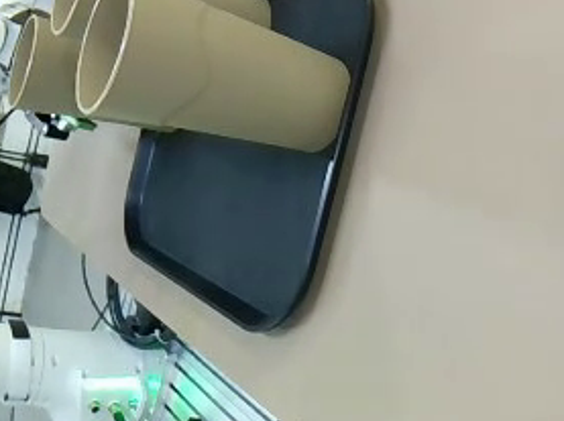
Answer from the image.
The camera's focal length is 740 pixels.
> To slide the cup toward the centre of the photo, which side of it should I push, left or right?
left
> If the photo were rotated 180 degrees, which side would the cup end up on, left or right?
right
